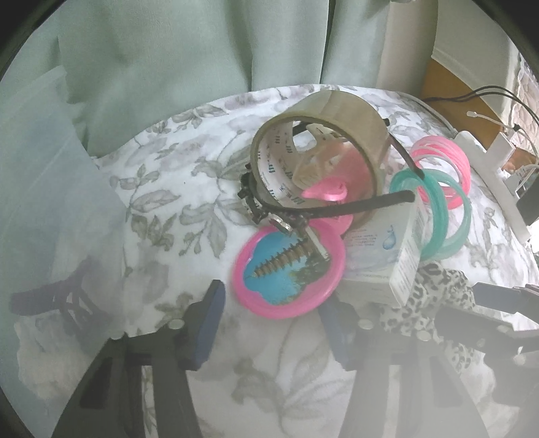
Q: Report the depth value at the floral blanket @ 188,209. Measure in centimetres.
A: about 17.1 centimetres
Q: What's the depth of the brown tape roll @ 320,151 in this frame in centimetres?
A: about 13.6 centimetres
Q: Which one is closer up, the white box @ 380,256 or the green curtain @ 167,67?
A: the white box
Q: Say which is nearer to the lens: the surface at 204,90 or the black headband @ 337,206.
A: the black headband @ 337,206
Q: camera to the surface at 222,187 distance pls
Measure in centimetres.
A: about 17.9 centimetres
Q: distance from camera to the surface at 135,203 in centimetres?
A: about 18.4 centimetres
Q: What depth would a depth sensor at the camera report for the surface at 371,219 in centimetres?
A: about 11.7 centimetres
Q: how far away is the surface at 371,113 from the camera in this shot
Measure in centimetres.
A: about 10.0 centimetres
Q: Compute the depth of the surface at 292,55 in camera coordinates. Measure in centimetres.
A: about 20.4 centimetres
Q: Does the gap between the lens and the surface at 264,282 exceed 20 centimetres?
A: no
